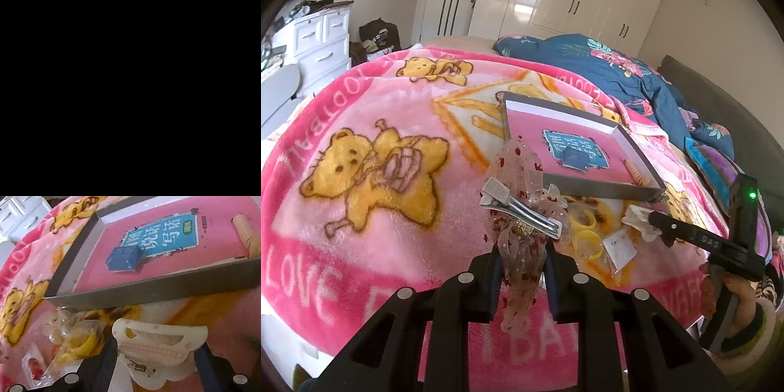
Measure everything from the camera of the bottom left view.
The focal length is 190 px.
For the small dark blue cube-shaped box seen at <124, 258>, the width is 3.3 centimetres.
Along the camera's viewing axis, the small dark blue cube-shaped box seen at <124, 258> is 23.2 centimetres out.
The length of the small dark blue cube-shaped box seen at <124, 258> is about 4.7 centimetres.
